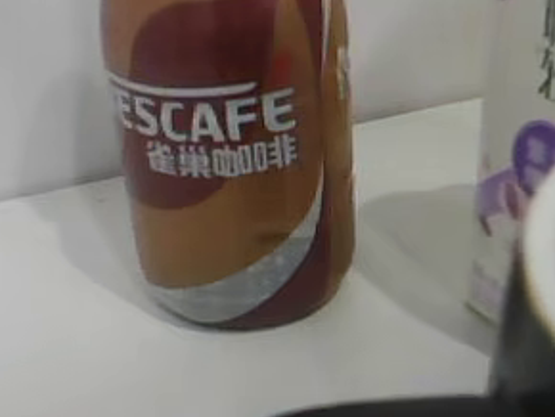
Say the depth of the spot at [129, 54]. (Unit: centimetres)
20.0

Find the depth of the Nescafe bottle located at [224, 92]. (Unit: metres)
0.197

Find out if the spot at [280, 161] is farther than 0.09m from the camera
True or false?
True.

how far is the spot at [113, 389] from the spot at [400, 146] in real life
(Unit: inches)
5.6

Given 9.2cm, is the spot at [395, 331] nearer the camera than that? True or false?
False.

